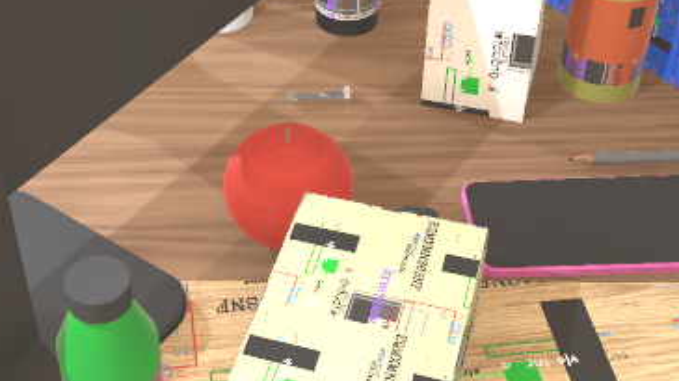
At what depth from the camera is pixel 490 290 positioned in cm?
71.0

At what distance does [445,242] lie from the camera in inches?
25.20

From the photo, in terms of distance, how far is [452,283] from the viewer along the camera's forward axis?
2.031ft

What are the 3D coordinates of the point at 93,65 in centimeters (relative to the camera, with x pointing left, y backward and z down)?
(13.6, -64.2, -6.9)

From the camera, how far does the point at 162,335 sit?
2.185 ft

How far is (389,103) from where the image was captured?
2.735 ft

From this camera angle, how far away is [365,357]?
1.909ft

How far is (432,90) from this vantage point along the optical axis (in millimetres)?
820

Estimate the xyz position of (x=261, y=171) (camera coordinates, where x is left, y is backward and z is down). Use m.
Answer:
(0.045, -0.681, -0.011)

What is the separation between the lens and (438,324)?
59.9cm

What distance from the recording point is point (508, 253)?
28.35 inches
